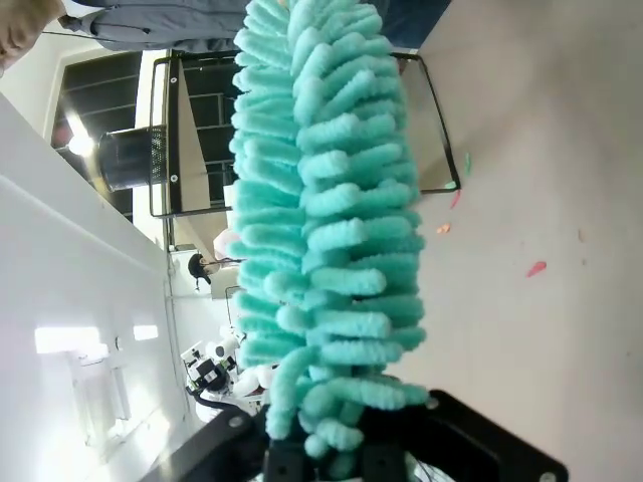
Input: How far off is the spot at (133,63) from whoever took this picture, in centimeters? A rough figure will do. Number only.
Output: 487
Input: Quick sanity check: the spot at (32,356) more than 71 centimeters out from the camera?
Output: yep
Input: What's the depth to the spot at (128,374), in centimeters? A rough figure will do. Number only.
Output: 332
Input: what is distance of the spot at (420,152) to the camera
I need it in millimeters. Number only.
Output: 508
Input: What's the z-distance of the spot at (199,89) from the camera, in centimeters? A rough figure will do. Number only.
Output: 541
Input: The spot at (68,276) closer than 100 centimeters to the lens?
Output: nope
